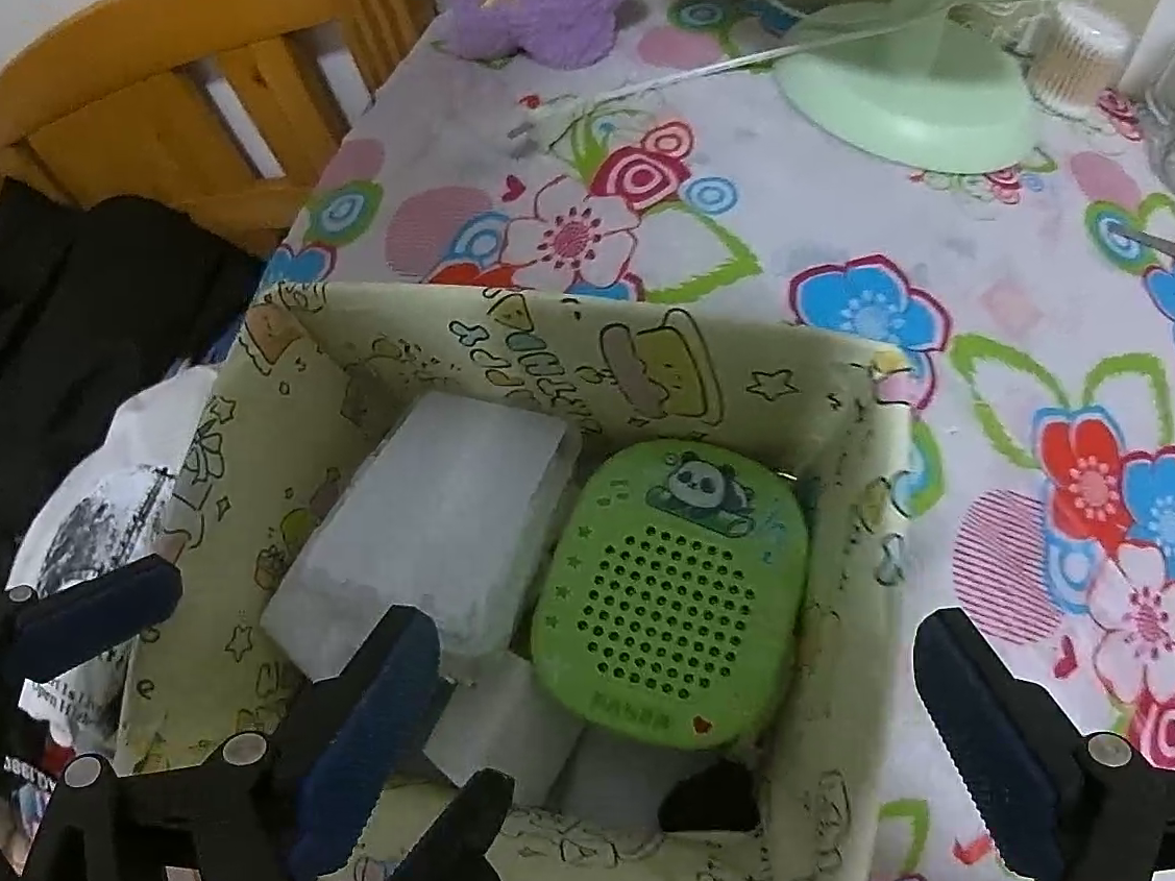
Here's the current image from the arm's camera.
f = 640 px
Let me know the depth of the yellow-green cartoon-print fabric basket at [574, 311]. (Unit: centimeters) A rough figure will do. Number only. 16
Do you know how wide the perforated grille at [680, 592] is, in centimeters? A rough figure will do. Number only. 5
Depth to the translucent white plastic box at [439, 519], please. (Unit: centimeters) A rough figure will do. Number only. 16
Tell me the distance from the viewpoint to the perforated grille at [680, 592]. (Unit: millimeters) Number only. 186
